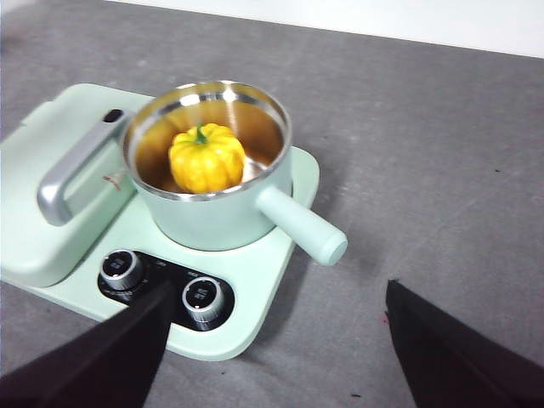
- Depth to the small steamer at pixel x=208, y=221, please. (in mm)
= 334
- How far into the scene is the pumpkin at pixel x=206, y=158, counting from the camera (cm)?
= 38.2
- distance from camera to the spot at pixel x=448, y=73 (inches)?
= 24.9
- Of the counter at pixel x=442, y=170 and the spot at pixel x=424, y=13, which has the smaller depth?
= counter at pixel x=442, y=170
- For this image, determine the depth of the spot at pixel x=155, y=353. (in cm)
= 10.8
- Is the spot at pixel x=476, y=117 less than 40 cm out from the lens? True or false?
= false
